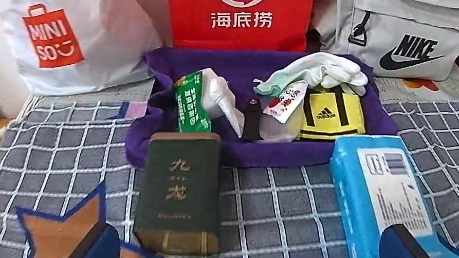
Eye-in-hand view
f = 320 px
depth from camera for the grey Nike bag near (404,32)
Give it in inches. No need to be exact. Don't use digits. Nineteen inches
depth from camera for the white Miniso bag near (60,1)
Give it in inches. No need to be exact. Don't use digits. Thirteen inches
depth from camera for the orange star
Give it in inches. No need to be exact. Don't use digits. Twelve inches
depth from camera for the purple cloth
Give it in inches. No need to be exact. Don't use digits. Fourteen inches
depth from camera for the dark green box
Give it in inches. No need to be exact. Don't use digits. Eleven inches
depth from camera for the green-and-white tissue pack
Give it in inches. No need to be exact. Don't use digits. Sixteen inches
